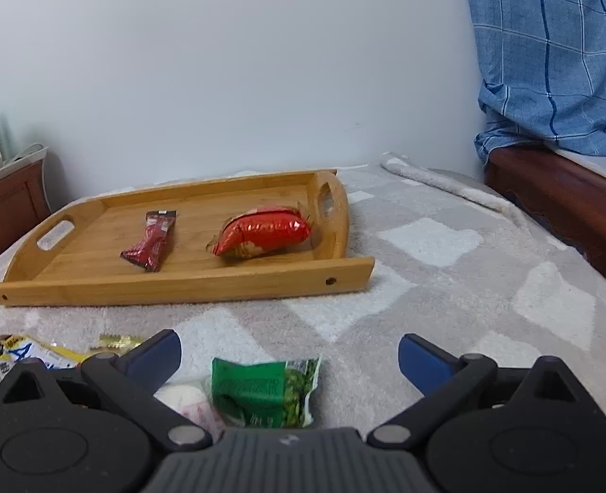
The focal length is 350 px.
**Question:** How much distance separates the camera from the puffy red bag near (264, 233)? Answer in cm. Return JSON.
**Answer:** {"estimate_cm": 28.7}

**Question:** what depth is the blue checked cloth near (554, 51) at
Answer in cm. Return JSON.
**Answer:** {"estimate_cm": 46.9}

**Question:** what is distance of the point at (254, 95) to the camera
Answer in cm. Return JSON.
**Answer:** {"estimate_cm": 62.8}

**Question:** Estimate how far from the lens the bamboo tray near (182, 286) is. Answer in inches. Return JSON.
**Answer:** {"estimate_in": 9.9}

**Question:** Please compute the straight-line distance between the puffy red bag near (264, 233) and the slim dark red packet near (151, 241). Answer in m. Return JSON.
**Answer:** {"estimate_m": 0.111}

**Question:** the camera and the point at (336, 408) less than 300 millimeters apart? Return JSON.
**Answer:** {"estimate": true}

